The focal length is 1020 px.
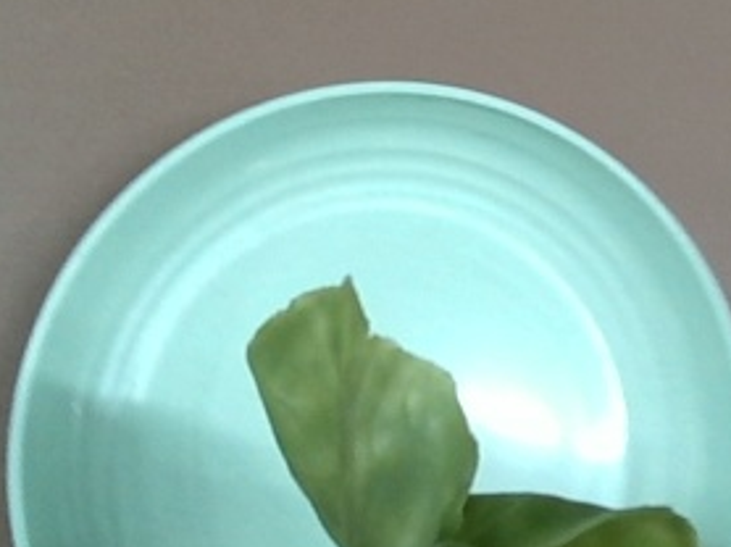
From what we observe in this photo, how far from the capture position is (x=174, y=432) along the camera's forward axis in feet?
0.92

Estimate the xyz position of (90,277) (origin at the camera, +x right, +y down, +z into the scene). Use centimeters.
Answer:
(-6.9, 0.1, 26.6)

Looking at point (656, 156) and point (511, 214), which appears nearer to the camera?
point (511, 214)

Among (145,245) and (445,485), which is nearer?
(445,485)

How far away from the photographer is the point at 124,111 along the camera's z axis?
0.971 feet

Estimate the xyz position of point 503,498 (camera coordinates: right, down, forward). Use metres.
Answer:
(0.022, 0.036, 0.163)

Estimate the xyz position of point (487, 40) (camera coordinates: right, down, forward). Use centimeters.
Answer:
(3.9, -7.3, 31.8)

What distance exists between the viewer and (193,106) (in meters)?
0.30

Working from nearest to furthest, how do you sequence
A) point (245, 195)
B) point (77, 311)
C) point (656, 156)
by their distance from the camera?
point (77, 311) → point (245, 195) → point (656, 156)

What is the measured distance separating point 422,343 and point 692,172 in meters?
0.11

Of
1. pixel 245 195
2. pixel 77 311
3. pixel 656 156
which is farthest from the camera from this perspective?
pixel 656 156

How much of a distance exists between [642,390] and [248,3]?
0.540 feet

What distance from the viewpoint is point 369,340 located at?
162 mm

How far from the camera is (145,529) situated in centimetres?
27.3

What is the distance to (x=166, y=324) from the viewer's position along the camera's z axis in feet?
0.92

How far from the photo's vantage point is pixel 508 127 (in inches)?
11.57

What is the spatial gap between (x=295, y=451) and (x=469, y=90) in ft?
0.61

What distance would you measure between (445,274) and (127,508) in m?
0.11

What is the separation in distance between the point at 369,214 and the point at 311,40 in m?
0.06

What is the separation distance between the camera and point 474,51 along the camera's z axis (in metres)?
0.32

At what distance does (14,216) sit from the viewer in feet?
0.94

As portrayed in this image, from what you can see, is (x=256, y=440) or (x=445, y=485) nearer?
(x=445, y=485)

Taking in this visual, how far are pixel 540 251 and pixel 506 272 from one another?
0.48 inches
